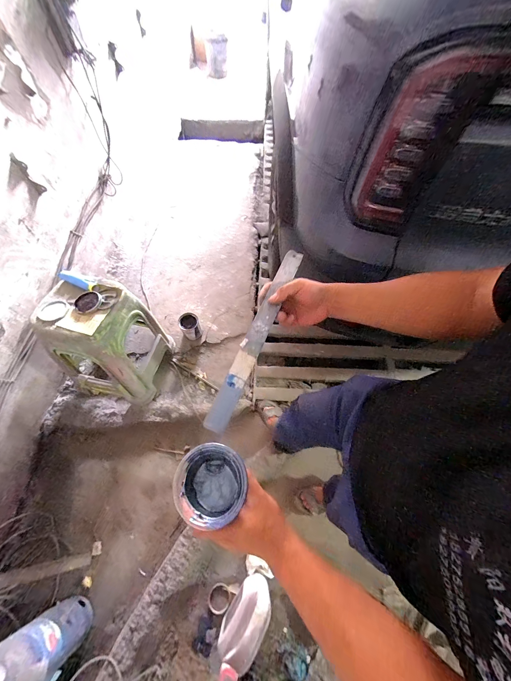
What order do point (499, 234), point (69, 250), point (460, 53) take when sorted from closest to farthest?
1. point (460, 53)
2. point (499, 234)
3. point (69, 250)

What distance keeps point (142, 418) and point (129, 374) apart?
11.28 inches

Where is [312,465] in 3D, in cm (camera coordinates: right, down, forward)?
(26.5, 57.6, 118.8)

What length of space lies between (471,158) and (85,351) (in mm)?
1206

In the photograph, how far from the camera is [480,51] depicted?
1.114ft

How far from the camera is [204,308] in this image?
5.299ft

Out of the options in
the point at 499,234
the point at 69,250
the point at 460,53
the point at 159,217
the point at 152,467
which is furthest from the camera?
the point at 159,217

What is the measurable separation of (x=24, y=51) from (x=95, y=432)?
1.737 m

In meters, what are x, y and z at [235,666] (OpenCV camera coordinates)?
(-0.057, 0.920, 0.731)

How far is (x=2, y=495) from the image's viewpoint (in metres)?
1.052

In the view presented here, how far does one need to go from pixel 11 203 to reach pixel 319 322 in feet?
4.552

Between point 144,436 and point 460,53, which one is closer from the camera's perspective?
point 460,53

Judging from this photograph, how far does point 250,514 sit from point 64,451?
1390mm

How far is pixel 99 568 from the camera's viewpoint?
1054 mm

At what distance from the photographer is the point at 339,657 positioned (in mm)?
264

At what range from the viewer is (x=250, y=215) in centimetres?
204.3

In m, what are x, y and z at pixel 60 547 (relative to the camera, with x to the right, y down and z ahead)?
(-0.858, 0.912, 1.133)

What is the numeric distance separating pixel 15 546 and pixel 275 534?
1.394m

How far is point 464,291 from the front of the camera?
362 millimetres

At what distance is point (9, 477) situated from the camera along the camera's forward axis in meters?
1.088

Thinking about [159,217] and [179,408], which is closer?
[179,408]

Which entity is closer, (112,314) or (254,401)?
(112,314)

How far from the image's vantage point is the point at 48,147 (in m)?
1.230
